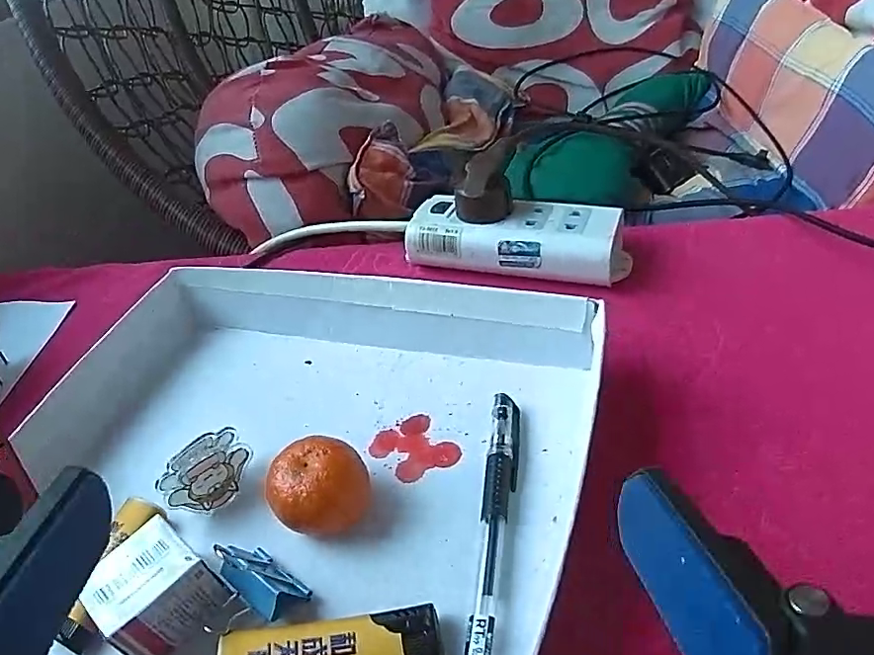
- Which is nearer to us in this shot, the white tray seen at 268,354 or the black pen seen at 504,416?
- the black pen
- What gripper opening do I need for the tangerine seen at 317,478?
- around 4.2 centimeters
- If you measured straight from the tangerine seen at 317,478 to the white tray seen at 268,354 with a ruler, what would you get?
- around 12.6 centimeters
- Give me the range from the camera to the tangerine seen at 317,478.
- around 22.6 centimeters
